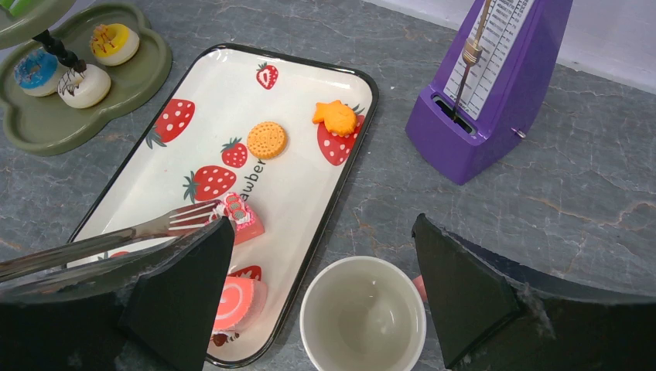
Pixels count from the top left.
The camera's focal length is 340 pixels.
Should someone push the biscuit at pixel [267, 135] leftward, as the camera sees it, to bring it within the gripper's reach?
Answer: no
Would a sideways shift to the camera's right take the gripper toward or away from the biscuit?
Answer: away from
